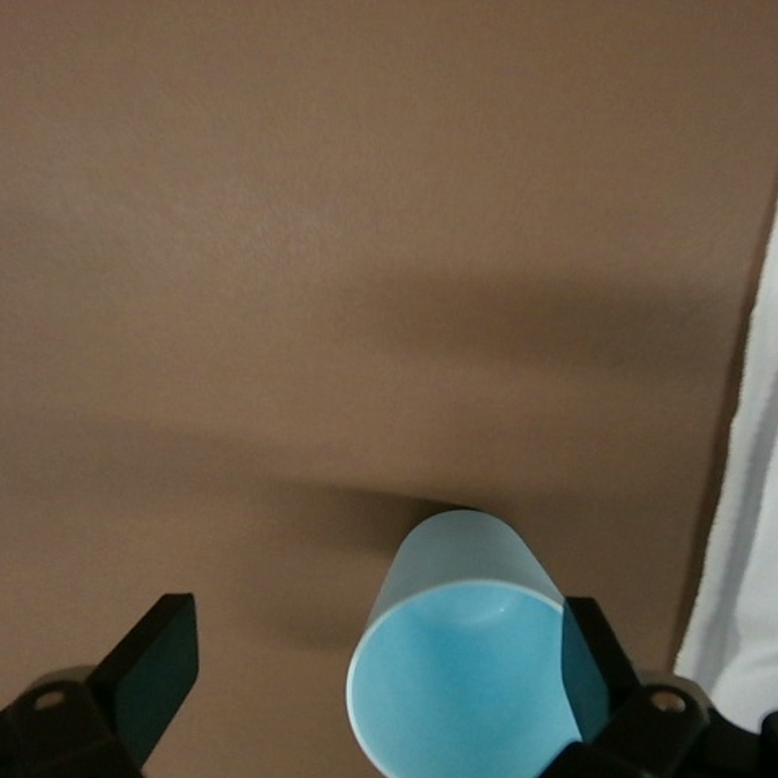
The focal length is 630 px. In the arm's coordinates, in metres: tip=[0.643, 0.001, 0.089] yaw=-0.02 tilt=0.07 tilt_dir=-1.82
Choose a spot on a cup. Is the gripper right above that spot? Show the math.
Cup: pixel (454, 683)
Where the gripper would land: (384, 597)
Offset right in the picture ≈ 0.022 m
Offset up in the picture ≈ -0.060 m
Picture right, in the arm's axes = (cos(yaw), sin(yaw)) = (cos(-0.02), sin(-0.02)) = (1.000, -0.020)
Picture up, in the arm's axes = (-sin(yaw), cos(yaw)) = (0.020, 1.000)
Move = offset right × picture right + offset up × picture up = 0.022 × (1.000, -0.020) + (-0.060) × (0.020, 1.000) = (0.021, -0.060) m
New position = tip + move = (0.643, 0.001) + (0.021, -0.060) = (0.664, -0.059) m
Length of the move = √(0.021² + (-0.060)²) = 0.064 m
Lined up (within 0.02 m)? 0.064 ≥ 0.02, so no
